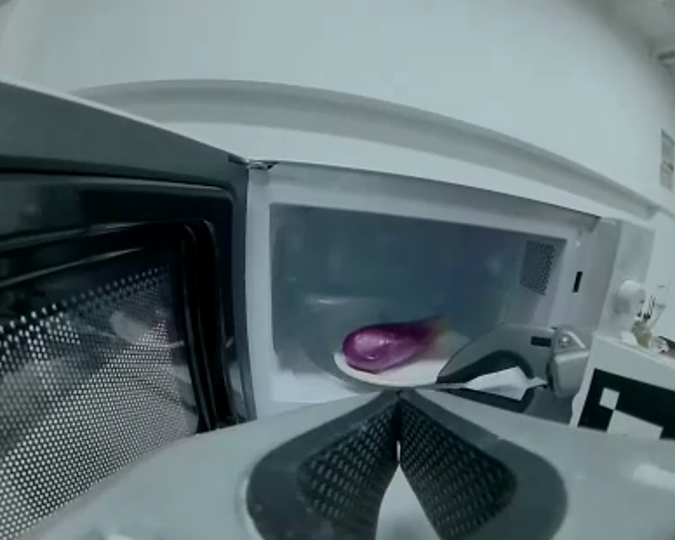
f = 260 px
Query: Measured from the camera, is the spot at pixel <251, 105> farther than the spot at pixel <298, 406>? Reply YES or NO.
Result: YES
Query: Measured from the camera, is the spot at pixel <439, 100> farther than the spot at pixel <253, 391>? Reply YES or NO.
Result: YES
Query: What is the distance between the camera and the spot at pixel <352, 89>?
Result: 1.044 m
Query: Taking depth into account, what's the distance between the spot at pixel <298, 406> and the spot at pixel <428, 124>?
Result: 1.380 m
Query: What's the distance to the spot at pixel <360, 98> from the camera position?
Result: 1.073 m
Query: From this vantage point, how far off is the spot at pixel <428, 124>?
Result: 1.185 m
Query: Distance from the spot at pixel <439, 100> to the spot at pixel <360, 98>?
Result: 0.377 m
